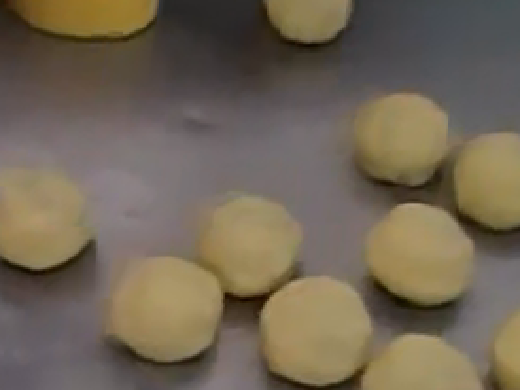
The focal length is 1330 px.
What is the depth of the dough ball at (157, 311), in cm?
70.1
